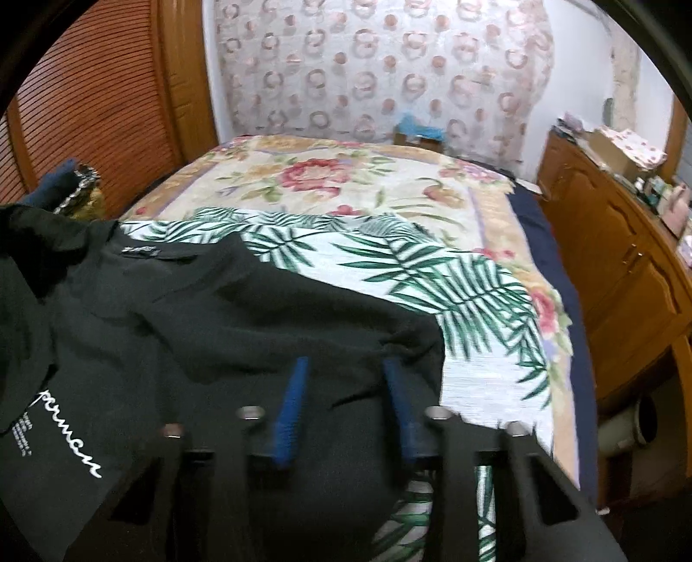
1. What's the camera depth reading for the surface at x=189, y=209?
Looks like 704mm.
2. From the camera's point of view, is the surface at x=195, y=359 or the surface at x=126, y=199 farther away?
The surface at x=126, y=199 lies farther out.
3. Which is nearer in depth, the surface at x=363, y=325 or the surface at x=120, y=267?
The surface at x=363, y=325 is nearer.
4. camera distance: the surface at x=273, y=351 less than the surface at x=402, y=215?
Yes
